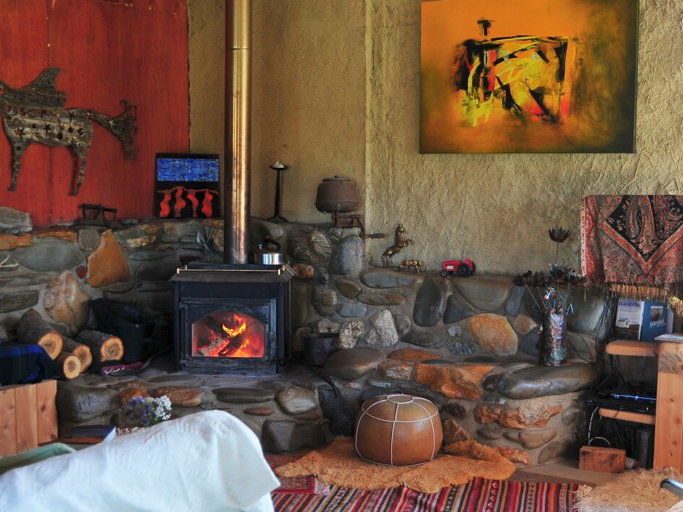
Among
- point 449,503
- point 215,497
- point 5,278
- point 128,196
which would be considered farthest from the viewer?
point 128,196

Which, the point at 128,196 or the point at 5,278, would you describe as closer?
the point at 5,278

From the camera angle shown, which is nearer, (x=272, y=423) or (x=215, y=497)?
(x=215, y=497)

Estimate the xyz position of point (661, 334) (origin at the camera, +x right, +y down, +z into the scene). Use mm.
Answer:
(1679, 416, 4447)

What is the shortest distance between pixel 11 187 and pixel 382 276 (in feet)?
7.38

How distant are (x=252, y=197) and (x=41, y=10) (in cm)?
173

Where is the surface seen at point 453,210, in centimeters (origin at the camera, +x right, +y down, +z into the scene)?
(67, -27, 504)

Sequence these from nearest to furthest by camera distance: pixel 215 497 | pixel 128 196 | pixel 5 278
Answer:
pixel 215 497 → pixel 5 278 → pixel 128 196

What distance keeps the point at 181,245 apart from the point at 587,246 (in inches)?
100

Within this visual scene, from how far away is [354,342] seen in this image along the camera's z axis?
5055 millimetres

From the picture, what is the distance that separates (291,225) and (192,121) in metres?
1.13

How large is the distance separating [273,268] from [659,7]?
99.0 inches

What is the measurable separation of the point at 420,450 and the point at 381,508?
0.53 m

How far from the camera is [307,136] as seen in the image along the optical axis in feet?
17.4

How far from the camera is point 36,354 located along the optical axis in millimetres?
4335

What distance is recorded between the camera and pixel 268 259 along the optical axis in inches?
195

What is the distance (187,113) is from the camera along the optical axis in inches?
227

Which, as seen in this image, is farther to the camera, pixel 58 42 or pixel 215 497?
pixel 58 42

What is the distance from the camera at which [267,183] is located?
5503 millimetres

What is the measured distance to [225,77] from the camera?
202 inches

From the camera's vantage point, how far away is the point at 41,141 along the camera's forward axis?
16.2 feet

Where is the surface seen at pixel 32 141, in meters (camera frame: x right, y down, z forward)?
(-1.84, -0.68, 4.90)

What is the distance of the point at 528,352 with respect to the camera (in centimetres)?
473
